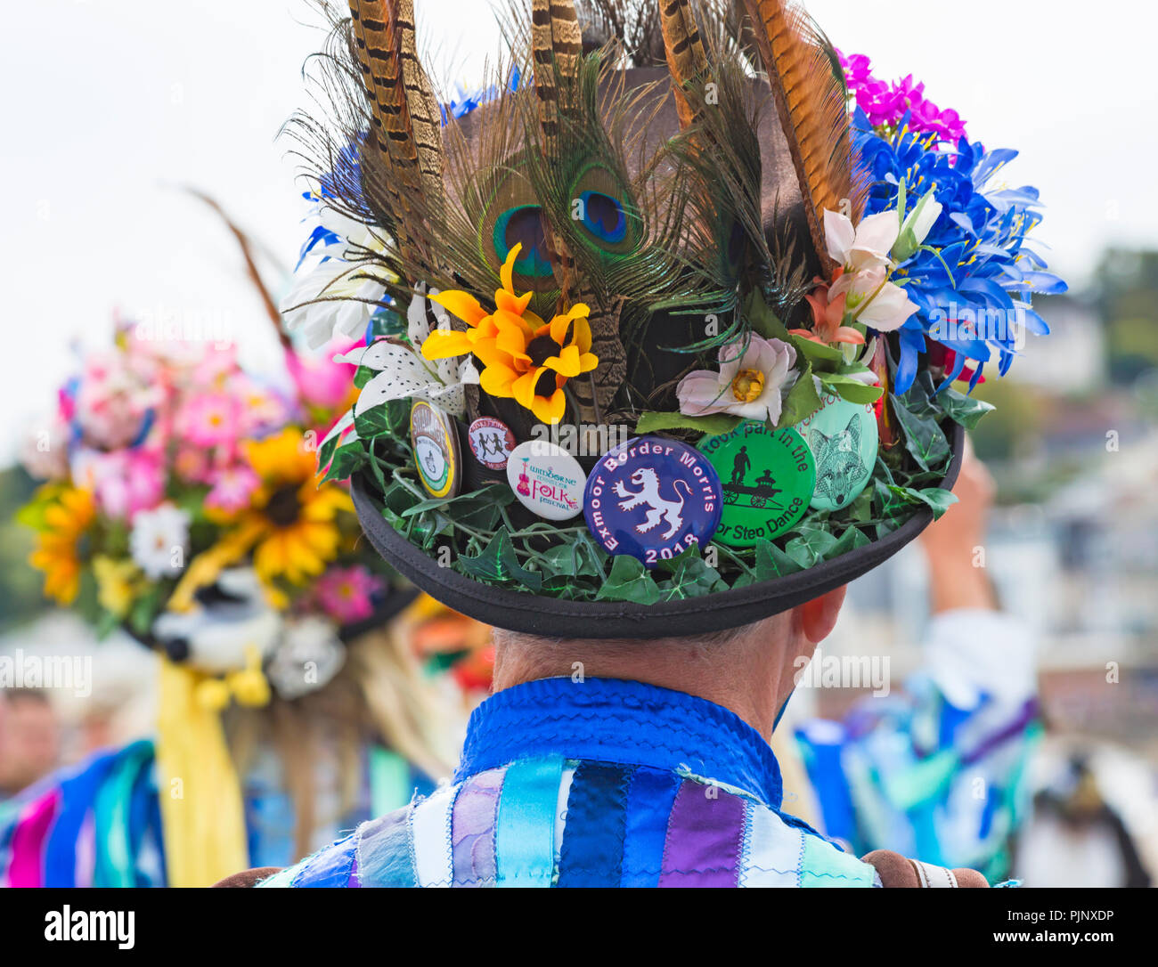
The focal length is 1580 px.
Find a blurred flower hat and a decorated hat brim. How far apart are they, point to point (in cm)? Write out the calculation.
Blurred flower hat: at (204, 513), depth ~ 133.0 cm
Decorated hat brim: at (632, 613), depth ~ 69.8 cm
Offset in the image plane ~ 34.0 cm
Depth offset = 133.0 - 69.8 = 63.2 cm
Distance = sqrt(offset in the image plane**2 + depth offset**2) = sqrt(34.0**2 + 63.2**2) = 71.8 cm
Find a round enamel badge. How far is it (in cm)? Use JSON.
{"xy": [652, 499], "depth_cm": 69.9}
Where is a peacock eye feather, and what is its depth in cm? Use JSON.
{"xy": [517, 230], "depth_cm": 69.0}
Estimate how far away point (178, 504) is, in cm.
133.4
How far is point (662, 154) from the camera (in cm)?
66.7
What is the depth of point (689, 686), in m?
0.722
